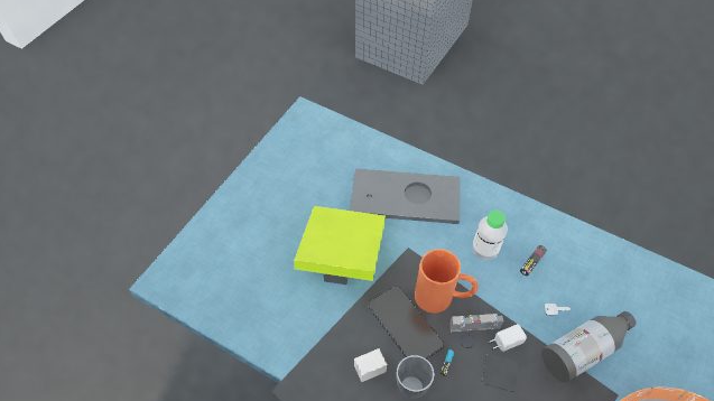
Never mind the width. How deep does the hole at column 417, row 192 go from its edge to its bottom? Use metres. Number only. 0.01
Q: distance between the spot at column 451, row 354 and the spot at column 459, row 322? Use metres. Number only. 0.06
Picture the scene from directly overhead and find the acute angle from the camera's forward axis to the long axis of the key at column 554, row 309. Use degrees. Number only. 89
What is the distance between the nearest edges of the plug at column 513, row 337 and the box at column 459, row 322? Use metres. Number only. 0.01
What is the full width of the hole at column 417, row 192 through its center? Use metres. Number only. 0.05
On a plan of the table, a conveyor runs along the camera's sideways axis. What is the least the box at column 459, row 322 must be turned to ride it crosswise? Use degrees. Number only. 86
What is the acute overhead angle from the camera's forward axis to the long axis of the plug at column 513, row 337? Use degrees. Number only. 67
